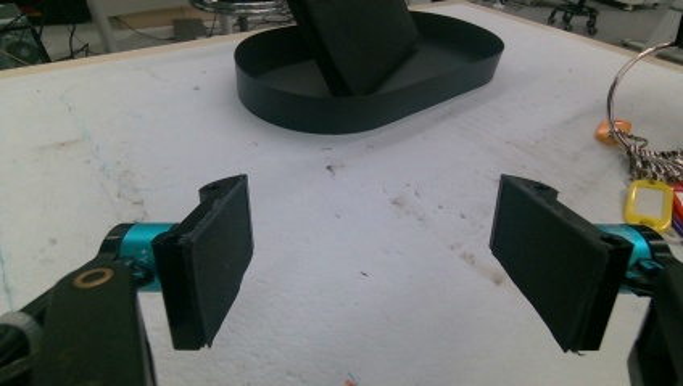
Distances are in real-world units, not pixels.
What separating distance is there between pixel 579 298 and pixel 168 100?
30.1 cm

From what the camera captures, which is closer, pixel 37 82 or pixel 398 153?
pixel 398 153

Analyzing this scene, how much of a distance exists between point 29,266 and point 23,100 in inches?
7.16

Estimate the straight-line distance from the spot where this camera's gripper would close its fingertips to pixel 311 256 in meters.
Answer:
0.074

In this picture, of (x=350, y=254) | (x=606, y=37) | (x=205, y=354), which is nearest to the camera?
(x=205, y=354)

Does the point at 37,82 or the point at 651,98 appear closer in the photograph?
the point at 37,82

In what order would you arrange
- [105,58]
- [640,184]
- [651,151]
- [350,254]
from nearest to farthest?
[350,254] < [640,184] < [651,151] < [105,58]

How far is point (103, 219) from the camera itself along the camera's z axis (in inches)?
7.27

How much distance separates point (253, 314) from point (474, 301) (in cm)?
10.2

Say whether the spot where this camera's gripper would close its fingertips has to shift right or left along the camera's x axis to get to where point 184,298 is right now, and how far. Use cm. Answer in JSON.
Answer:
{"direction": "left", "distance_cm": 4.0}

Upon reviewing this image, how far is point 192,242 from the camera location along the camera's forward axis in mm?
67

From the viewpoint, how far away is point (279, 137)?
256mm

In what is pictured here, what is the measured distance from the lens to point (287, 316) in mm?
153

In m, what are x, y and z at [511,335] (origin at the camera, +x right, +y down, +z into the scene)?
(0.075, 0.063, 0.154)

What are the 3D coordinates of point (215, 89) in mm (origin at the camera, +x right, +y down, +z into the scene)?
(-110, -90, 304)

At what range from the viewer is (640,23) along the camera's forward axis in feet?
10.436

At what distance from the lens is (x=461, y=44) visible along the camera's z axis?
0.419 metres

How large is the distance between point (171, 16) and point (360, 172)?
7.926 feet

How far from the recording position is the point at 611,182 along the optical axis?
0.807 ft

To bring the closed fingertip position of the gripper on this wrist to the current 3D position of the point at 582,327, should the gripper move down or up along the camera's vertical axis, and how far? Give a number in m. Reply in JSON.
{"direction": "down", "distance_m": 0.020}

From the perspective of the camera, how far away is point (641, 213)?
217mm

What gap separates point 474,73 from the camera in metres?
0.325

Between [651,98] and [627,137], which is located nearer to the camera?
[627,137]

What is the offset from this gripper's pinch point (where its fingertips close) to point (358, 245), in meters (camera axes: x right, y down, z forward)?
(-0.001, 0.020, 0.072)

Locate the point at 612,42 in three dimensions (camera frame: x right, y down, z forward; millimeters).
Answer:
(2082, -1156, 2663)

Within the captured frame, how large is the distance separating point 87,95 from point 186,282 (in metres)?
0.294

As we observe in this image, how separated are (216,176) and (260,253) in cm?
6.9
